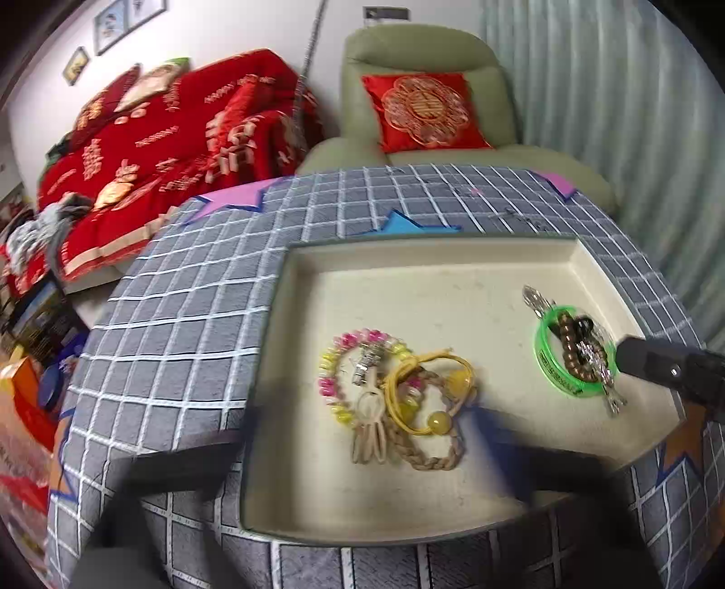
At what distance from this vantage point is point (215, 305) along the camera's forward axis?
235mm

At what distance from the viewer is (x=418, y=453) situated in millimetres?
138

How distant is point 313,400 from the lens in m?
0.167

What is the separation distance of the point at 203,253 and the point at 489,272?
31.9 cm

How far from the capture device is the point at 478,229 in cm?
29.2

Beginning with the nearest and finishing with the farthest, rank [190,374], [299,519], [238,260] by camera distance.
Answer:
[299,519], [190,374], [238,260]

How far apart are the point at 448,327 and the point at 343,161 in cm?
59.0

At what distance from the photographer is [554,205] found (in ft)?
1.126

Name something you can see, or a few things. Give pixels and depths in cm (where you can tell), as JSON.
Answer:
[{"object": "cream tray", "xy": [430, 245], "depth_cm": 23.2}, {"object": "pink-yellow bead bracelet", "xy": [335, 363]}, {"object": "green armchair", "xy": [421, 59]}, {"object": "red-covered sofa", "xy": [172, 136], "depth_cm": 102.1}, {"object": "yellow hair tie", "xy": [434, 408]}, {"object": "braided band", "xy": [430, 462]}]

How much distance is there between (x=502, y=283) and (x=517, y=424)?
0.420 feet

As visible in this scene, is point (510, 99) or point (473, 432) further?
point (510, 99)

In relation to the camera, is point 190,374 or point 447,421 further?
point 190,374

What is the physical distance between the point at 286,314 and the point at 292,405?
0.226 feet

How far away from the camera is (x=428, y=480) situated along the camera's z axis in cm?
13.0

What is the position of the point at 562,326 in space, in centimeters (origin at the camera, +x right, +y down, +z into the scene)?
(14.2, 1.2, 16.6)

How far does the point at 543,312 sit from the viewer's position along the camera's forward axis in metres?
0.196

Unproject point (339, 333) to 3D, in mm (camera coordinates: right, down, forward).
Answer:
(-19, 17, 202)

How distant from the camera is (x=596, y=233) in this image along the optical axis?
11.70 inches
